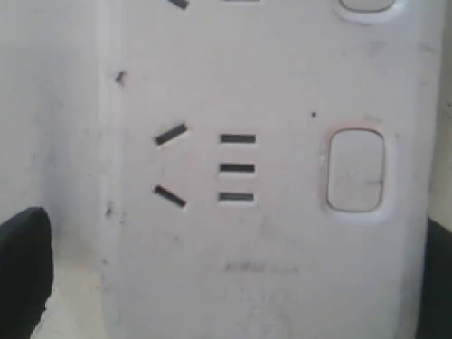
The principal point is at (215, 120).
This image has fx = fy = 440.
Q1. From the gripper camera's point of view, where exactly is the power strip? Please answer with x, y, z in mm using the axes x right, y down, z forward.
A1. (11, -14, 87)

Q2. Give the position of the switch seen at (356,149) in the camera frame (x right, y down, z forward), in mm.
A2. (28, 6, 88)

